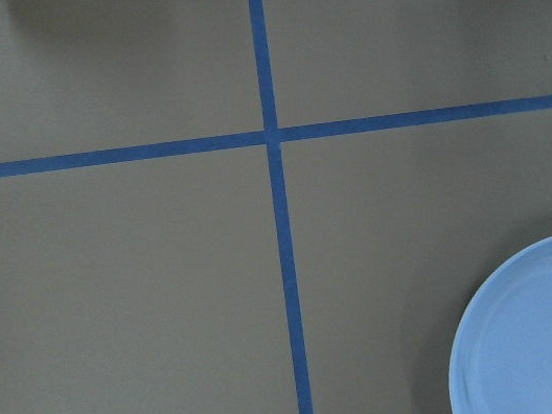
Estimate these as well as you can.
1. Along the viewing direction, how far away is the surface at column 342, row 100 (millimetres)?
310
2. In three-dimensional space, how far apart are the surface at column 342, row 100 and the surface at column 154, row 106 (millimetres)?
118
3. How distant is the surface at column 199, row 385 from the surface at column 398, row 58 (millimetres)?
244
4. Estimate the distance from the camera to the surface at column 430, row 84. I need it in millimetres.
315
